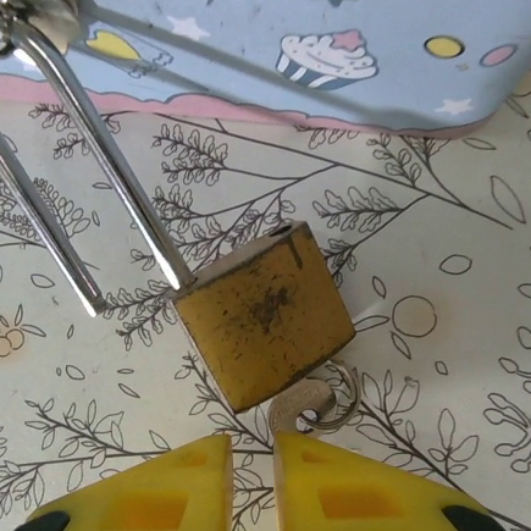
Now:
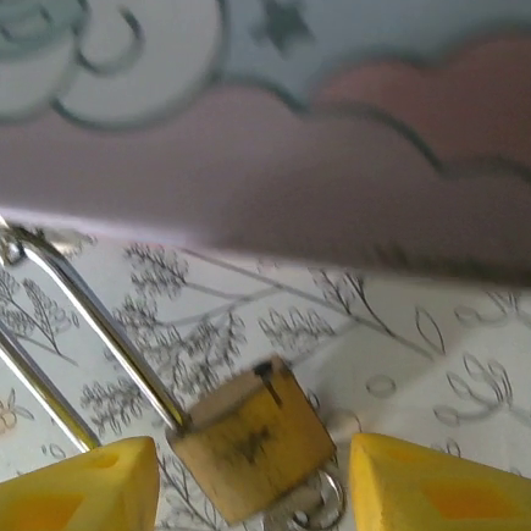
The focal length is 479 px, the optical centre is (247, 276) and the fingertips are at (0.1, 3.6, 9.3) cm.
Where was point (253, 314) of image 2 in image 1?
[306, 197]
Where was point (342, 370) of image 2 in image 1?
[409, 248]
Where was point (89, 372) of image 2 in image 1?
[113, 276]
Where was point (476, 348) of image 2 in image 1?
out of view
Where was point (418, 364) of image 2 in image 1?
[496, 237]
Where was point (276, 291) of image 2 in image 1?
[331, 170]
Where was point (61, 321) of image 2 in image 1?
[79, 221]
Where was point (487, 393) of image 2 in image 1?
out of view
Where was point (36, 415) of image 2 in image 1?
[48, 332]
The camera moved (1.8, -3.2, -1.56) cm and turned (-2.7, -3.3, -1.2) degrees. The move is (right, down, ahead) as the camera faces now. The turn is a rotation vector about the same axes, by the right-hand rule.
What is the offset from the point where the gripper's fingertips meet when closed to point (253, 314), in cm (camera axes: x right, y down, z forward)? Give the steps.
In image 1: (306, 197)
Lens distortion: small
With the camera's turn undone = (306, 197) rotated by (2.7, 3.3, 1.2) degrees = (337, 174)
Shift in y = 174 - 314 = -140 px
Pixels from centre = 174 - 276 = -102 px
Depth = (focal length * move down - pixels from centre * move ahead) / shift = (479 * (-3.2) - (-102) * (-1.56)) / (-140) = (-1532.8 - 159.12) / (-140) = -1691.92 / (-140) = 12.1 cm
Right of the camera = (x - centre x) * depth / focal length = (253 - 247) * 12.1 / 479 = 0.2 cm
Down from the camera = (y - centre y) * depth / focal length = (314 - 276) * 12.1 / 479 = 1.0 cm
From the fingertips = (right, down, depth) - fingertips = (0.2, 1.0, 12.1) - (0.1, 3.6, 9.3) = (0.1, -2.6, 2.8) cm
Is that point where the fingertips would close? no
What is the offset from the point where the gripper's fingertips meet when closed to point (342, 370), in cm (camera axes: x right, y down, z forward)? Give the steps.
In image 1: (409, 248)
Lens distortion: small
With the camera's turn undone = (409, 248) rotated by (2.7, 3.3, 1.2) degrees = (442, 228)
Shift in y = 228 - 370 = -142 px
Pixels from centre = 228 - 276 = -48 px
Depth = (focal length * move down - pixels from centre * move ahead) / shift = (479 * (-3.2) - (-48) * (-1.56)) / (-142) = (-1532.8 - 74.88) / (-142) = -1607.68 / (-142) = 11.3 cm
Right of the camera = (x - centre x) * depth / focal length = (342 - 247) * 11.3 / 479 = 2.2 cm
Down from the camera = (y - centre y) * depth / focal length = (370 - 276) * 11.3 / 479 = 2.2 cm
From the fingertips = (right, down, depth) - fingertips = (2.2, 2.2, 11.3) - (0.1, 3.6, 9.3) = (2.1, -1.4, 2.0) cm
Is that point where the fingertips would close? no
